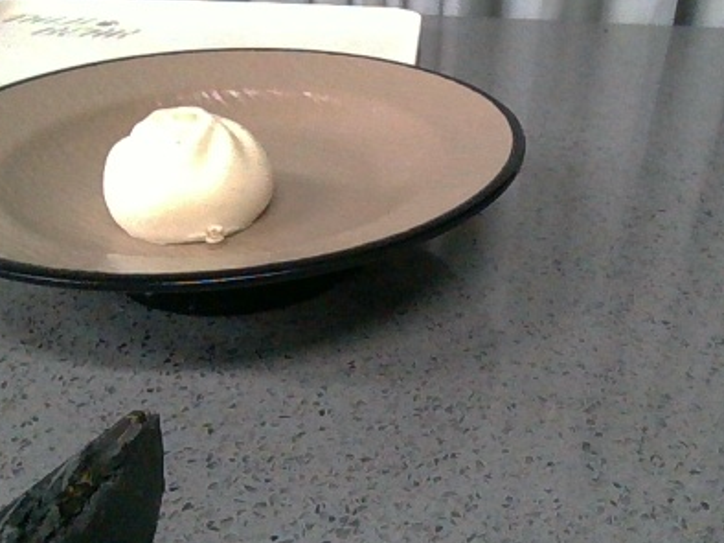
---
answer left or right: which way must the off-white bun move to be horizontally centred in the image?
right
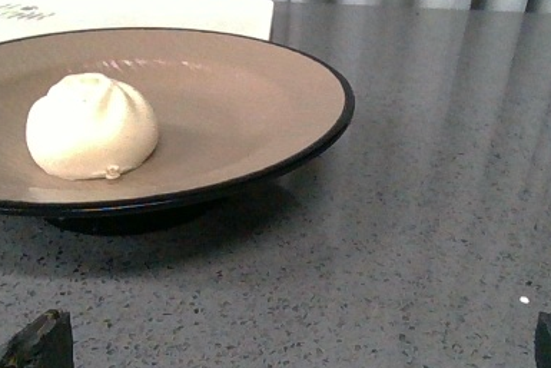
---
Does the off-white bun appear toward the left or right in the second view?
left
